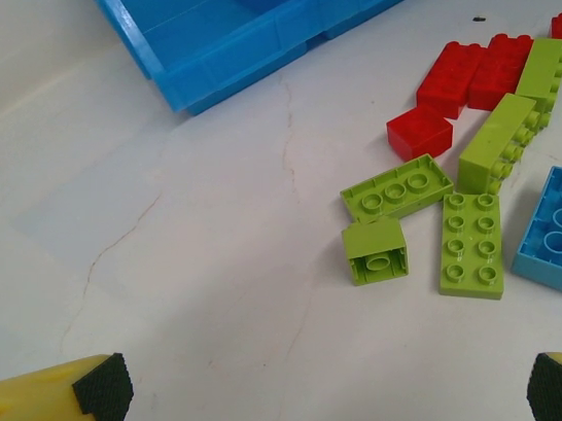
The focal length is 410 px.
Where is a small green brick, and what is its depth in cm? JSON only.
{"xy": [375, 245], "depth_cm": 21.2}
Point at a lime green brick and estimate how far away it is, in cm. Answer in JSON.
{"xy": [487, 162], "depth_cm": 22.6}
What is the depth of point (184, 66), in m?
0.315
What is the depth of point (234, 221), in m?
0.283
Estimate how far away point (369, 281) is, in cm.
23.1
